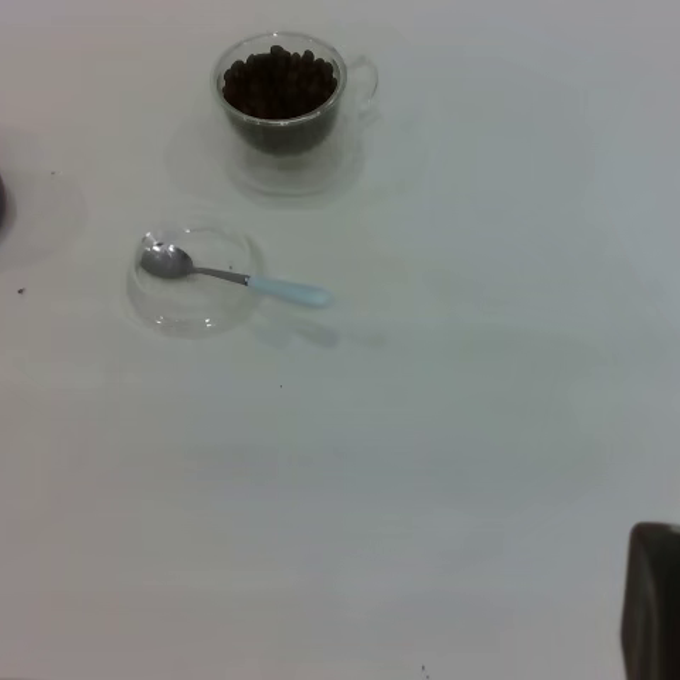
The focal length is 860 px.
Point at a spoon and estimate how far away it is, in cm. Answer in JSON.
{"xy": [163, 261], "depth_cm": 56.4}
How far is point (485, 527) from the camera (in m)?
0.48
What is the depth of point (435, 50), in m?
0.69
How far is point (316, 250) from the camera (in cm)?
58.3
